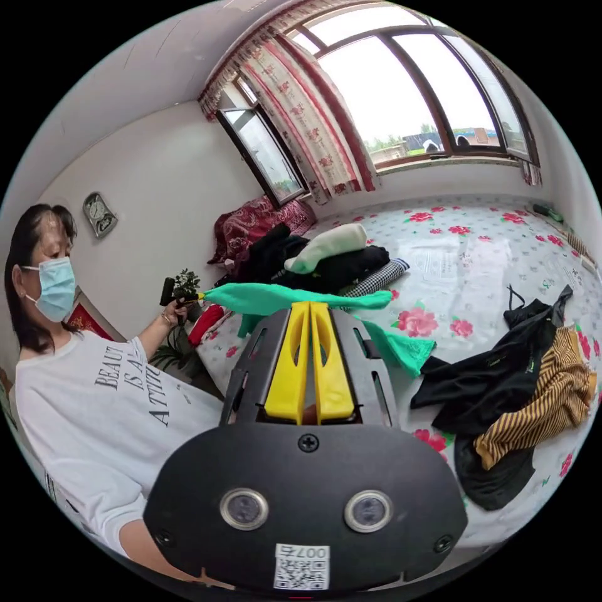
What's the distance from my viewpoint to the point at [167, 189]?
1.34 meters
Give me the difference in range between the point at [146, 312] and the point at [409, 244], the first being farther.
0.51 meters
Quick one: the point at [279, 165] or the point at [371, 415], which is farther out from the camera?
The point at [279, 165]
How far away from the viewer does the point at [153, 257] sit?
1.42 meters
In this picture, how far from the camera is the point at [438, 223]?
0.95 meters
